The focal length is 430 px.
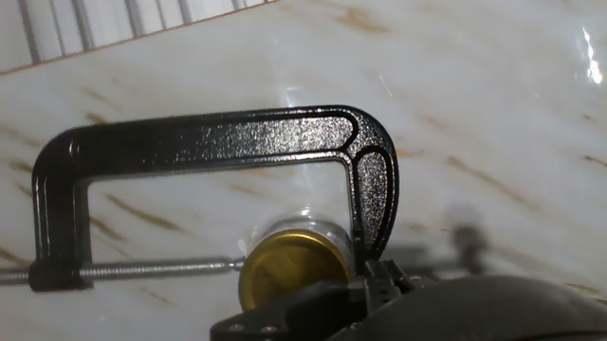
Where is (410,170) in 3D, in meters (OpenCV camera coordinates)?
(0.085, -0.002, 0.361)

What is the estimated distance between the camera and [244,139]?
35.3 cm

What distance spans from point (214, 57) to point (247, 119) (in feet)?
0.207

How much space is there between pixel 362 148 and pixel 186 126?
14.6 cm

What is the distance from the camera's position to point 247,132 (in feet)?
1.160

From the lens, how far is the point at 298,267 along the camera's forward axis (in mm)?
272

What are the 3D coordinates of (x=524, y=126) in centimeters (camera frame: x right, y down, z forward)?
(18.0, -3.8, 36.1)

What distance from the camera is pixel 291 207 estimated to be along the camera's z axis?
36.3cm

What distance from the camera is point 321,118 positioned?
35.3 centimetres

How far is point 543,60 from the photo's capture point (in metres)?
0.362

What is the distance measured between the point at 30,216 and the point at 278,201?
20.9cm

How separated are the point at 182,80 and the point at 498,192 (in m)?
0.283

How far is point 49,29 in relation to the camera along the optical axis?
0.369 m

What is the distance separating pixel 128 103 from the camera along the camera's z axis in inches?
14.40

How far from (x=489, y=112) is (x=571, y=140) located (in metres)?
0.072

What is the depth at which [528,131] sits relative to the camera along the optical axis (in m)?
0.361

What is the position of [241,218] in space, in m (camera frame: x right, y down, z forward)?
(-0.058, 0.039, 0.363)
